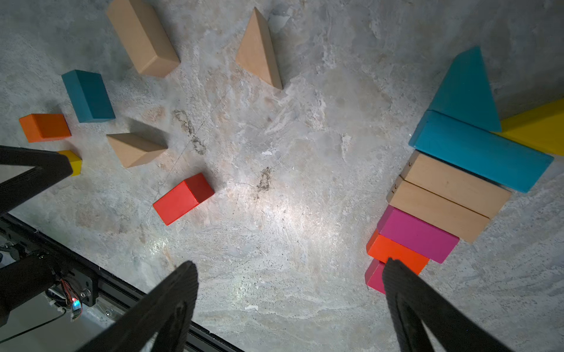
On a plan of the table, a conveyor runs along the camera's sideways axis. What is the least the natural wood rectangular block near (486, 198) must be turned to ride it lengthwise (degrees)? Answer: 21
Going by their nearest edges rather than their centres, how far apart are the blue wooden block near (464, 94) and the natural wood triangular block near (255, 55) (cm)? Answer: 12.3
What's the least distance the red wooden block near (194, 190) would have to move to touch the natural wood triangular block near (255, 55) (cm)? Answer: 11.7
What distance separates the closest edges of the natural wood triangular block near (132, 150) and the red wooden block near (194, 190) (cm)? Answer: 4.2
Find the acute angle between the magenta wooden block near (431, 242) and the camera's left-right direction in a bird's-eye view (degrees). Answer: 21
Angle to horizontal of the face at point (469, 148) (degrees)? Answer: 12
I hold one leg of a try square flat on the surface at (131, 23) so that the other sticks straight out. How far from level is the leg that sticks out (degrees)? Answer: 84
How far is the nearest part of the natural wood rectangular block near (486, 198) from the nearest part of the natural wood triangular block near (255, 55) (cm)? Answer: 12.7
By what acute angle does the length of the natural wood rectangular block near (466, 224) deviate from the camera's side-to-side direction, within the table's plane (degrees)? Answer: 22
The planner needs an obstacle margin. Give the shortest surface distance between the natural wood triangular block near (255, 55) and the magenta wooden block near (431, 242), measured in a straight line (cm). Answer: 14.2
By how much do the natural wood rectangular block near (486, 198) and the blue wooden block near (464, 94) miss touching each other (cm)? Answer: 3.1
